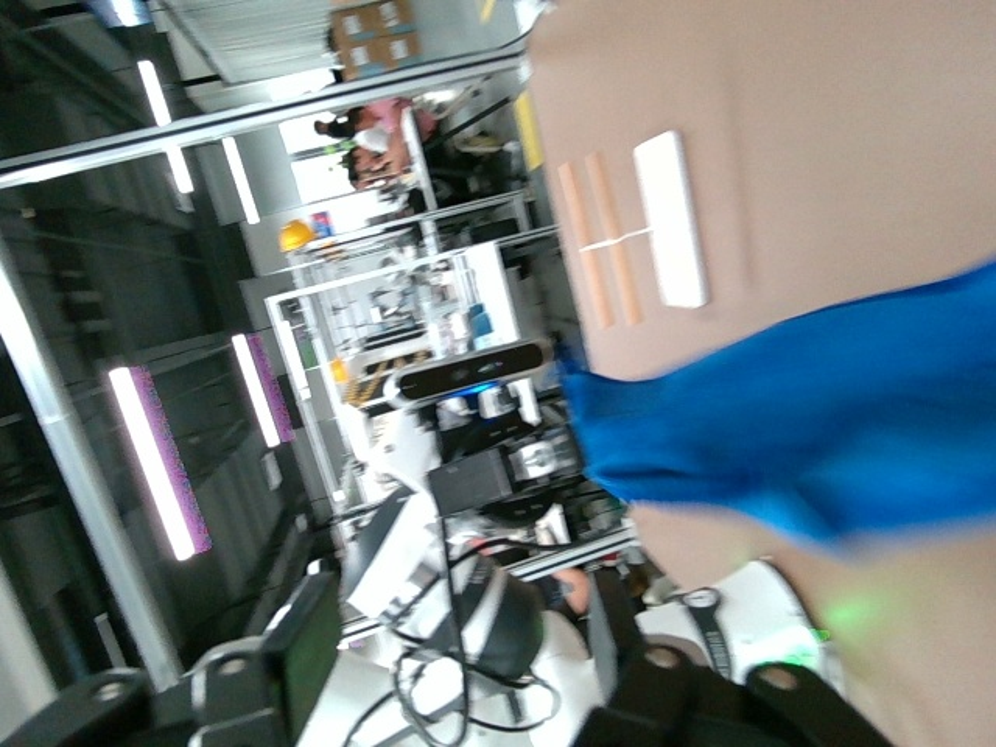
To bring the tool in line with the cloth at (842, 420), nudge it right.
For the fingertips to be even with the cloth at (842, 420), the arm must advance 0.063 metres.
